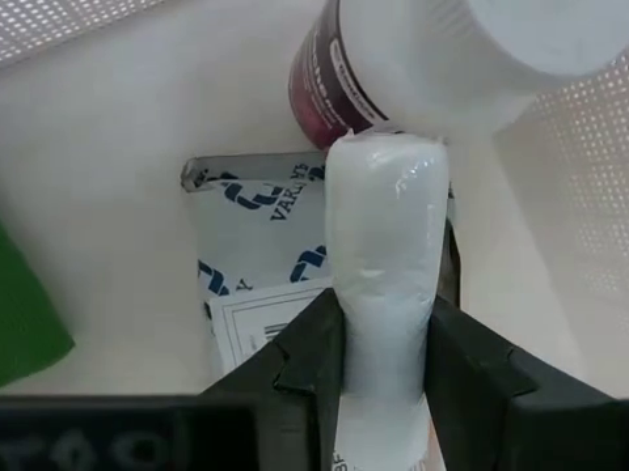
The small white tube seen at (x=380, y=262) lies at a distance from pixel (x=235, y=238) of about 3.3 in.
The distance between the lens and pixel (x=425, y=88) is 3.8 in.
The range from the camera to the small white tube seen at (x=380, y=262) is 3.3 in.
